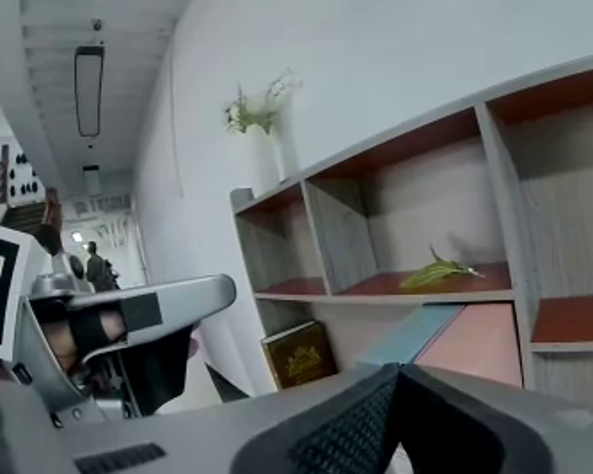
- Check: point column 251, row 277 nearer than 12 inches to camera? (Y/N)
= N
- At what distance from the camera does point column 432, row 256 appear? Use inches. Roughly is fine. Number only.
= 17
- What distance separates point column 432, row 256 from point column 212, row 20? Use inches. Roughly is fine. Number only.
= 56
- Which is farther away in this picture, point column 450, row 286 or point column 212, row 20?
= point column 212, row 20
